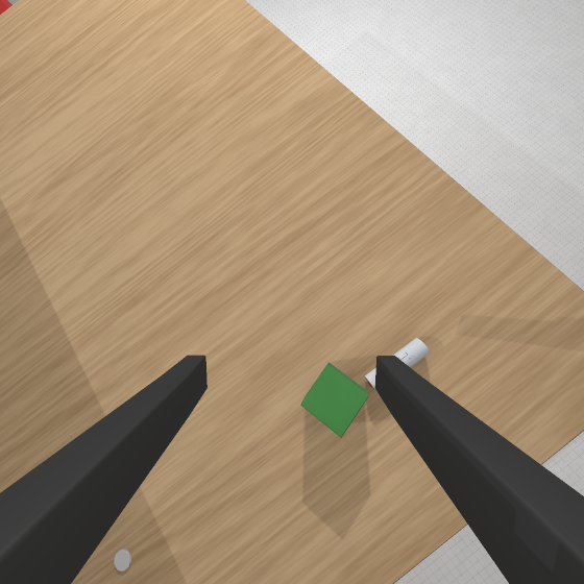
Looking through the camera, the battery at 407,356 is about 0.251m away.
The vector from the coin at 122,560 to the battery at 407,356 has a length of 0.357m.
The spot at pixel 15,108 appears at a camera distance of 0.434m.
